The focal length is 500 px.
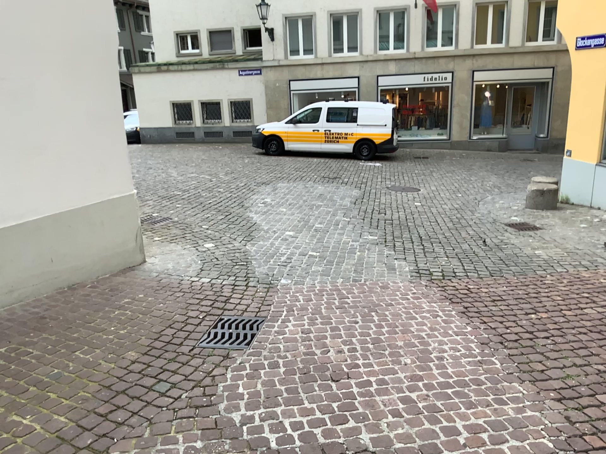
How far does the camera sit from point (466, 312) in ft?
13.7

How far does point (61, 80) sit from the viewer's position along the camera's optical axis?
4.33 meters

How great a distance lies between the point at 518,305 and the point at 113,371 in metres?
3.30

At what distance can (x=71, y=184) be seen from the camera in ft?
14.6

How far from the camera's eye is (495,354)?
337 cm

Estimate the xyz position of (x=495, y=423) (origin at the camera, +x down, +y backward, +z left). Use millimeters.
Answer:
(1007, -2578, -1011)

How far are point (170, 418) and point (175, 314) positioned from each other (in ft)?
4.97

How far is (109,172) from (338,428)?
341cm

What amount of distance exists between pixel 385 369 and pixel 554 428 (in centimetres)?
99

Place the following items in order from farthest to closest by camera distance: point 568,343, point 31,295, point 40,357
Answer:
point 31,295
point 568,343
point 40,357

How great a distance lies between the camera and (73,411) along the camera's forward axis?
2713 millimetres

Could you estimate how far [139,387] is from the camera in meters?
2.98

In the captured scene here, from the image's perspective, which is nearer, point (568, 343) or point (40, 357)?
point (40, 357)

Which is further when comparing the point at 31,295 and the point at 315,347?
the point at 31,295

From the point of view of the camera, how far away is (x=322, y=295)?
4.55m

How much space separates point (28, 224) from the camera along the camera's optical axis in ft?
13.5

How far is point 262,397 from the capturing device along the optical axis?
9.40ft

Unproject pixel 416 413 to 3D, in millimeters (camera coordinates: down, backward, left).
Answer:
(994, -2674, -633)

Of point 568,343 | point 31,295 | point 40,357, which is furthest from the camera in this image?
point 31,295

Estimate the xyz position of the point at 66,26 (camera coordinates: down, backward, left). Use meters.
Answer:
(-1.74, -4.33, 2.00)

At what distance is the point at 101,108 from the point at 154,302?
1.91 m

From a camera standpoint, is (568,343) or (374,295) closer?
(568,343)

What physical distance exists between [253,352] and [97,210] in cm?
224
